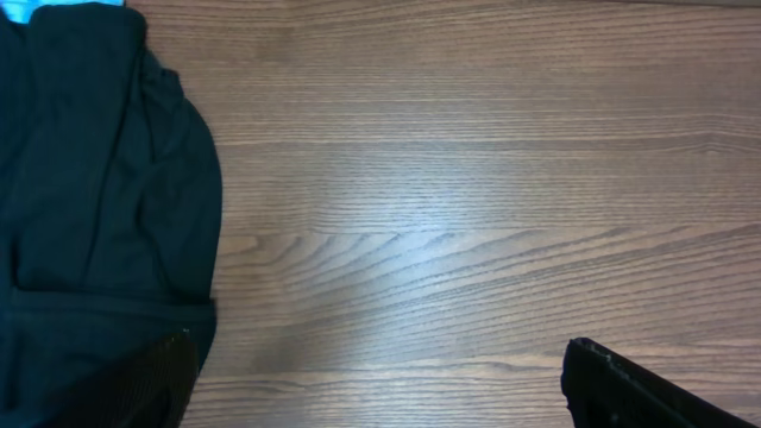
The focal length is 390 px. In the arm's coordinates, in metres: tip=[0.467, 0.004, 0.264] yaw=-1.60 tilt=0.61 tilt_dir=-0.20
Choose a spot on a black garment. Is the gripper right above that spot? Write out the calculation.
Black garment: at (112, 180)
Going straight down, the gripper lands at: (344, 292)
Gap right in the picture ≈ -0.196 m
Gap up in the picture ≈ 0.091 m
Picture right, in the arm's axes = (cos(yaw), sin(yaw)) = (cos(-1.60), sin(-1.60)) = (-0.029, -1.000)
Picture up, in the arm's axes = (-sin(yaw), cos(yaw)) = (1.000, -0.029)
Move = gap right × picture right + gap up × picture up = -0.196 × (-0.029, -1.000) + 0.091 × (1.000, -0.029) = (0.097, 0.193) m
New position = tip + move = (0.467, 0.004) + (0.097, 0.193) = (0.564, 0.197) m
Distance to move = √(0.097² + 0.193²) = 0.216 m
Lined up (within 0.02 m)? 0.216 ≥ 0.02, so no
